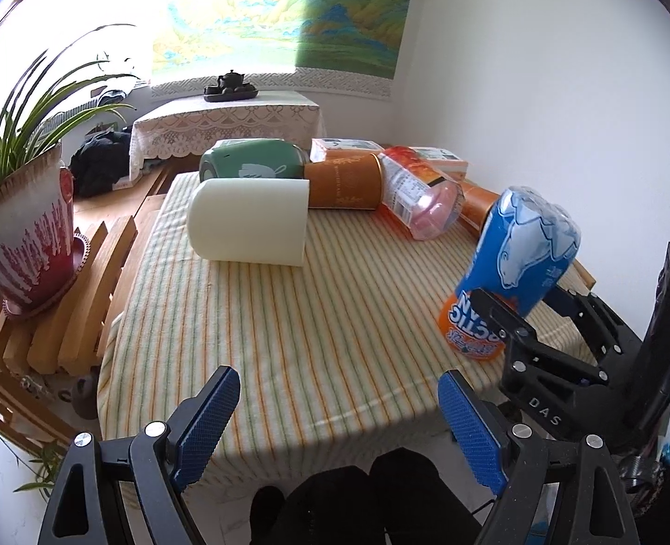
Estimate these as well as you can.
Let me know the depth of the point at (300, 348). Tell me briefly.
Approximately 186 mm.

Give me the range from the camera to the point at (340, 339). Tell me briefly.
Somewhere near 195 mm.

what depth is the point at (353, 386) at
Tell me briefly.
It's roughly 169 mm from the lens.

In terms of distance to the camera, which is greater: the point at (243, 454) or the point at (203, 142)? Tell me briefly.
The point at (203, 142) is farther.

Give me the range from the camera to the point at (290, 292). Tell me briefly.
It's roughly 224 mm from the lens.

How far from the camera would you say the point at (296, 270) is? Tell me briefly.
Roughly 245 mm.

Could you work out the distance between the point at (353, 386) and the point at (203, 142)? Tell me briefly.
Around 1020 mm.

